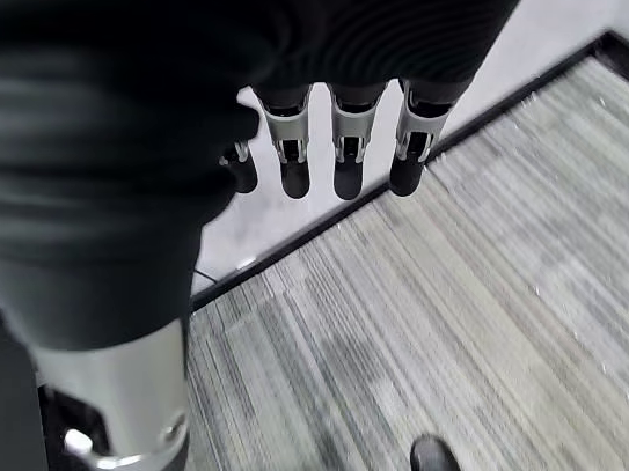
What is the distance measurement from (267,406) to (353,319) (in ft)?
0.722

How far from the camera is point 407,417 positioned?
1.910 feet

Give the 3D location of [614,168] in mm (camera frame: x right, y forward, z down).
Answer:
(533, 662, -118)

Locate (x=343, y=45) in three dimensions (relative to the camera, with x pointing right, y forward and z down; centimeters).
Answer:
(0.6, 7.8, -3.8)

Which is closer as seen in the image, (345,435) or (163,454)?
(163,454)

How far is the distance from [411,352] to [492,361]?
12.8 cm

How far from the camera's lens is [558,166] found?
685 mm

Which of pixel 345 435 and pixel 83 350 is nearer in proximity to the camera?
pixel 83 350

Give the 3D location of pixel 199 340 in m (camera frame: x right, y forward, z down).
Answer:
(-0.227, 0.712, 0.209)

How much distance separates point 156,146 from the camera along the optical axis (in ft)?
0.171

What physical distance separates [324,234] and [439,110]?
60.8 cm

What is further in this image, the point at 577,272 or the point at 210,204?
the point at 577,272

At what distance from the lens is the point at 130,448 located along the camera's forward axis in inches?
2.83

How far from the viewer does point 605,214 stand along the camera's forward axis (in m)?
0.635

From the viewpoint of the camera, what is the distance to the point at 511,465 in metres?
0.522

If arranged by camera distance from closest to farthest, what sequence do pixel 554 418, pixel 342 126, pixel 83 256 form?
pixel 83 256
pixel 342 126
pixel 554 418

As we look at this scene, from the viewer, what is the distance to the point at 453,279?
2.127ft

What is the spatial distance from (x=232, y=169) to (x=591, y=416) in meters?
0.653

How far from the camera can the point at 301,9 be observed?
0.208 ft

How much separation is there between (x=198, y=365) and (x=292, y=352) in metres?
0.190

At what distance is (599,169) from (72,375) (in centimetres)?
83.0

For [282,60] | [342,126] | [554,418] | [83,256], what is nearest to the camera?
[83,256]

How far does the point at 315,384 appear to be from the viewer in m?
0.631
